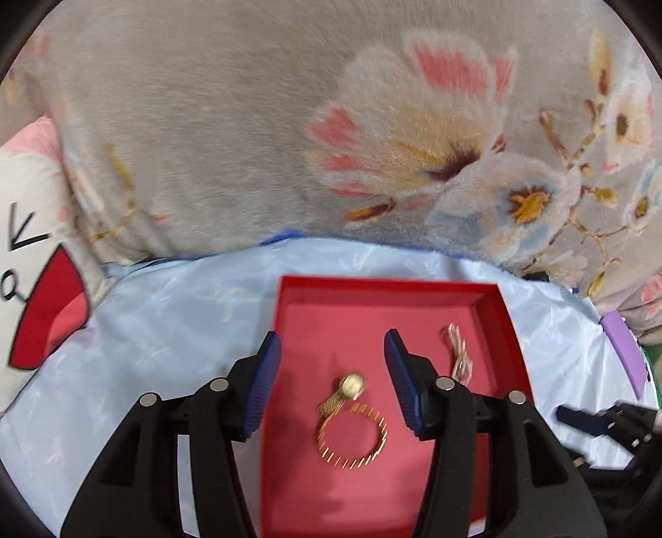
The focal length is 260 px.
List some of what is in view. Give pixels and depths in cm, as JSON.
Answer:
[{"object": "floral blanket", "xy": [289, 124], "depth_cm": 18.9}]

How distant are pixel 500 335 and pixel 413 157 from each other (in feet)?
0.685

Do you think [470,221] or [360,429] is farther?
[470,221]

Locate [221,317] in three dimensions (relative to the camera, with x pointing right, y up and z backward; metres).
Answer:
(-0.120, -0.053, -0.257)

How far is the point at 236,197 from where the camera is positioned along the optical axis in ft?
0.823

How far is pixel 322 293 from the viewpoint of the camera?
25.7 cm

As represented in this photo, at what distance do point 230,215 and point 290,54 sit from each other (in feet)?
0.609

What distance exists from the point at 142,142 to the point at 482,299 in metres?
0.419

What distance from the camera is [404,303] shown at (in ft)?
0.889

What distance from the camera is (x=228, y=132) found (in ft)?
0.624

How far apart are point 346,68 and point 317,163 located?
94mm

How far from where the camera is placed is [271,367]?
0.100m

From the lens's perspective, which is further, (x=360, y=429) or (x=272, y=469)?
(x=360, y=429)

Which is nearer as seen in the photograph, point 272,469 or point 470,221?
point 272,469

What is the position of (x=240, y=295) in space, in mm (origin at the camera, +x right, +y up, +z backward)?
(-103, -30, -275)

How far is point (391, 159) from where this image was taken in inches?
8.35

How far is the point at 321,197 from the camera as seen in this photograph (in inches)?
10.04

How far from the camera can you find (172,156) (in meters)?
0.200
